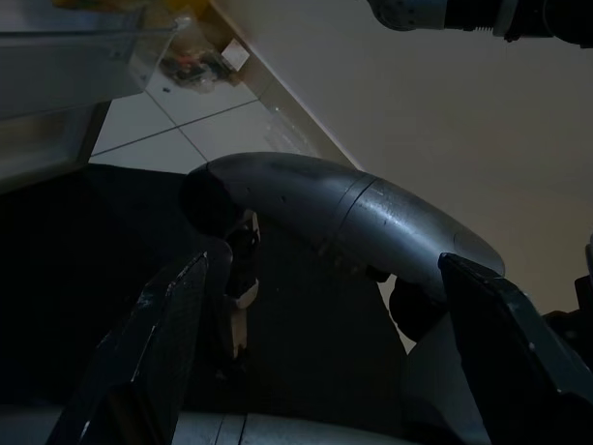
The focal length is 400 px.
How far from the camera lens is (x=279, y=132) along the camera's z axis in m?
1.165

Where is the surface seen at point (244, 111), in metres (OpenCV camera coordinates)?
(-0.151, -0.320, 1.121)

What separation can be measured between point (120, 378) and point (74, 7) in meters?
0.372

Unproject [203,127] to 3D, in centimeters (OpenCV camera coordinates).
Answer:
(-23.7, -24.3, 98.9)

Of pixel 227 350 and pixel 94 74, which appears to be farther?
pixel 227 350

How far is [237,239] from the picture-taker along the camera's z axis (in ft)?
1.745

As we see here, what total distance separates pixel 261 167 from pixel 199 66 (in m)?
0.721

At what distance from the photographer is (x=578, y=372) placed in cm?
6.7

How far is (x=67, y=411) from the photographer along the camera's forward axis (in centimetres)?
6.3

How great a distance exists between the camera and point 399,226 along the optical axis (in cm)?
36.6

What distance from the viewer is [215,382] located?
66.0 cm

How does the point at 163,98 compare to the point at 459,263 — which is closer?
the point at 459,263

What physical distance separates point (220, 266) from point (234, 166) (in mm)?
156

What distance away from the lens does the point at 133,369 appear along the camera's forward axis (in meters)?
0.068

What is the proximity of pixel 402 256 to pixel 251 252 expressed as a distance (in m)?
0.256

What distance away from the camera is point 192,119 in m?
0.982

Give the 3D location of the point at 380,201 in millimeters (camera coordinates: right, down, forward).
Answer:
(82, -20, 382)

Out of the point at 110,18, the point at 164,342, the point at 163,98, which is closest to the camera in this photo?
the point at 164,342

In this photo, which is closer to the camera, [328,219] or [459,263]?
[459,263]

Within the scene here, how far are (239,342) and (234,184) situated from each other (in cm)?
32.6

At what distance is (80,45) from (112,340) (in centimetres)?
40.2

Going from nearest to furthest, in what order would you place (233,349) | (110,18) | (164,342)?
(164,342) < (110,18) < (233,349)

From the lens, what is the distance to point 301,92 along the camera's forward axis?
1.133m
